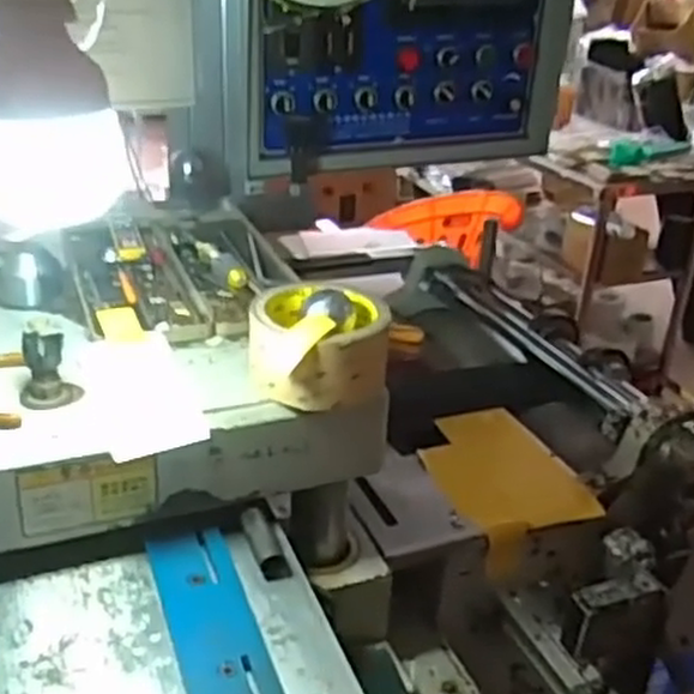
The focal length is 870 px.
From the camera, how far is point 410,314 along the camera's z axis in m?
1.088

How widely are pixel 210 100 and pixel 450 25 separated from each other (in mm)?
310

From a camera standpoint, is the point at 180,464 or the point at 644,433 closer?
the point at 180,464

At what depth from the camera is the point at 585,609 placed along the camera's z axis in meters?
0.596

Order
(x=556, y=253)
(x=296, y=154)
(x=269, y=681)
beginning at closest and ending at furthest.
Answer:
(x=269, y=681), (x=296, y=154), (x=556, y=253)

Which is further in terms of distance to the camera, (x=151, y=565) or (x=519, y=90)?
(x=519, y=90)

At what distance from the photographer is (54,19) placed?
407 mm

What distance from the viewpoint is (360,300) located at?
1.993ft

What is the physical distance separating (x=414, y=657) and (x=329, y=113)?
2.070 feet

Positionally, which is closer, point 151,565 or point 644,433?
point 151,565

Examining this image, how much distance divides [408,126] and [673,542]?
1.952 feet

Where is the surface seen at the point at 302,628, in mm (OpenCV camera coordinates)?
(-27, 170, 530)

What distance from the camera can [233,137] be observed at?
3.322 ft

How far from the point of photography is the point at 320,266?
1.066 metres

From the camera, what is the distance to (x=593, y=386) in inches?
33.38

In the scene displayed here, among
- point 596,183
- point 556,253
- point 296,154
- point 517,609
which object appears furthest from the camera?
point 556,253

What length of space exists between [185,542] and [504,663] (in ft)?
1.255

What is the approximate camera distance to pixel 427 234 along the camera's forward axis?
2300 mm

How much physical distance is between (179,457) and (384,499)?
241 mm

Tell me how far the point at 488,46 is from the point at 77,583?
832 mm

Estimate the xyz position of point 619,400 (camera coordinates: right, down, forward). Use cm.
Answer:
(25.0, 4.9, 82.2)

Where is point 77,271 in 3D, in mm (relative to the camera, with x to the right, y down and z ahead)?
(-224, -63, 713)

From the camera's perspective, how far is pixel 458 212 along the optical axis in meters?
2.389
